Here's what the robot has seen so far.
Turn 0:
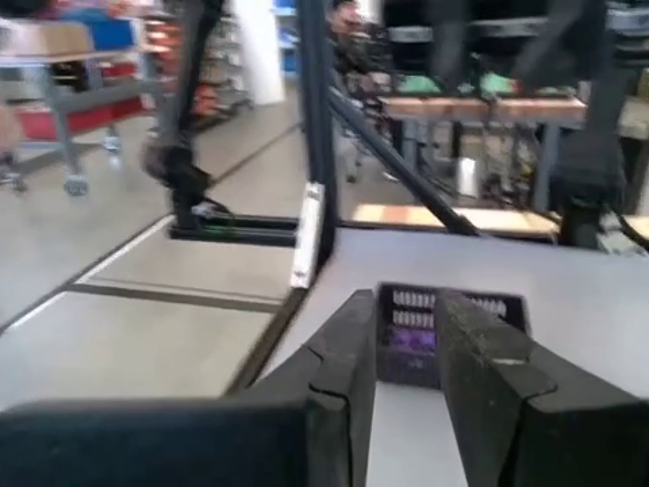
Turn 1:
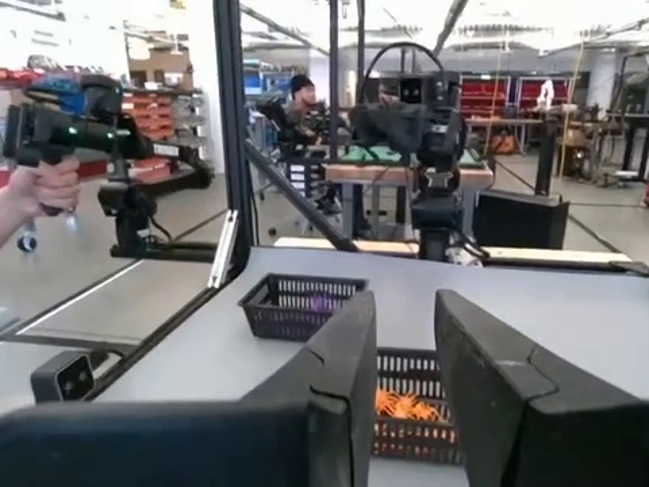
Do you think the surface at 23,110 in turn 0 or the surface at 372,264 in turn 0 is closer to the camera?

The surface at 372,264 in turn 0

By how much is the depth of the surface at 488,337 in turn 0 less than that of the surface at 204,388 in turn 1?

0.40 meters

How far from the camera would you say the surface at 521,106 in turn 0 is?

~1.67 meters

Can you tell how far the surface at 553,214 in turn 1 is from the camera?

~2.33 meters

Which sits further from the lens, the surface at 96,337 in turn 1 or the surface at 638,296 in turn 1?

The surface at 96,337 in turn 1

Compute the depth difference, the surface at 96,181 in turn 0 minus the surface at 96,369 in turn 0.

~1.97 meters

